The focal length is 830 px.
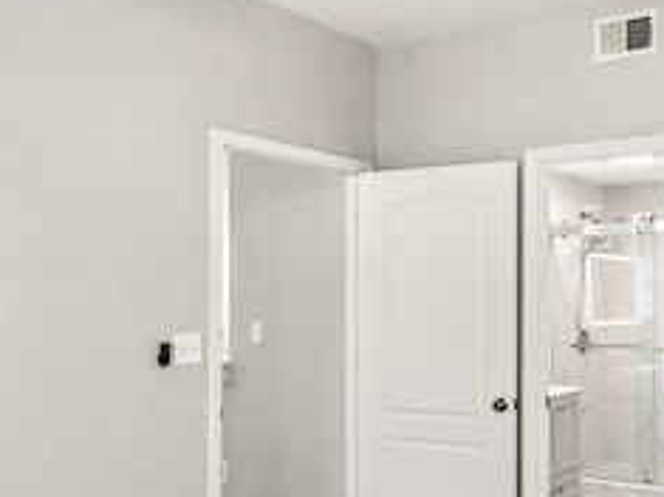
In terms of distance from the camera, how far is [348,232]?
436 centimetres

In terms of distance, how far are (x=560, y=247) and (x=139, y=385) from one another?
3.57 metres

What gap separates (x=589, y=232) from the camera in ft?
19.0

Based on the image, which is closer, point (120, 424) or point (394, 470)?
point (120, 424)

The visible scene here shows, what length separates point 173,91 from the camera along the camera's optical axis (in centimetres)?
355

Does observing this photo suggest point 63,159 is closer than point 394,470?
Yes

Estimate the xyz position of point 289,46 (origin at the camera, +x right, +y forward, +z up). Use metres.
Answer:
(-0.16, 4.04, 0.93)

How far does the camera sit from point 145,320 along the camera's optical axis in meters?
3.40

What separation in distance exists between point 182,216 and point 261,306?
1.42 meters

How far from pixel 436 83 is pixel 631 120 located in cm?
112

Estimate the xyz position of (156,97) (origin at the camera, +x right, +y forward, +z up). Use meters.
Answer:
(-0.63, 3.49, 0.58)

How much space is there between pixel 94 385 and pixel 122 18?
1.36 meters

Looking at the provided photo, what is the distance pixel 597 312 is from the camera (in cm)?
608

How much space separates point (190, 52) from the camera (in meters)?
3.62

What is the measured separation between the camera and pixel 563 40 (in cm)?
376

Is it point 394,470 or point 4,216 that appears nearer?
point 4,216

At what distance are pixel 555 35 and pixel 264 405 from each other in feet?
8.37

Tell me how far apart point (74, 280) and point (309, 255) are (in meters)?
1.62

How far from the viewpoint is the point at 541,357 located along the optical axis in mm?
3767

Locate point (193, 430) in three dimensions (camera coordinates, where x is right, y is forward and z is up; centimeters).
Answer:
(-53, 354, -74)

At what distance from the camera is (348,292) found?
4332mm
